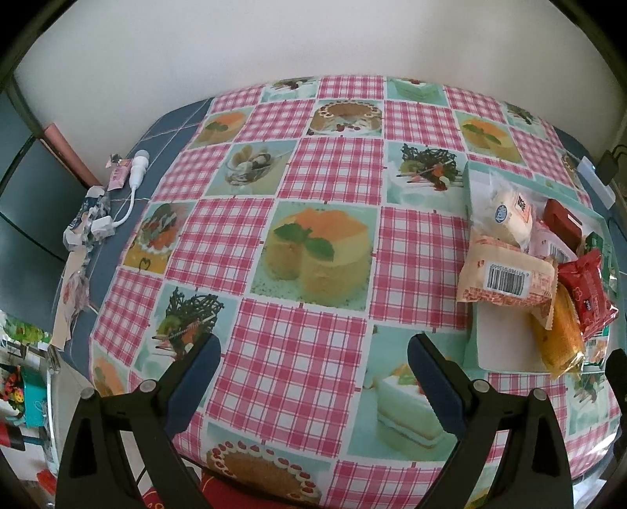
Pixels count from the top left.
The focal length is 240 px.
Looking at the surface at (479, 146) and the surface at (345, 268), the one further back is the surface at (479, 146).
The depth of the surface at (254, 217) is 0.271 meters.
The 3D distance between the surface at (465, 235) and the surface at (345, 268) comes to 0.135 meters.
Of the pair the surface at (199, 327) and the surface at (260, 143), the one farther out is the surface at (260, 143).
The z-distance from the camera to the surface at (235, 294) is 0.235 meters.
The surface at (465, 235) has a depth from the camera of 0.215 meters.
